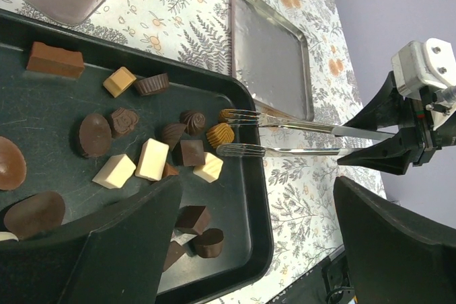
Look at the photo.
**Question:** Would pushing the chocolate at (0, 161) toward the gripper mean moving it rightward in the camera's view?
**Answer:** Yes

**Question:** In an unaltered print of this photo, which half, right or left, should you tell a friend to check for the chocolate at (0, 161)?
**Answer:** Left

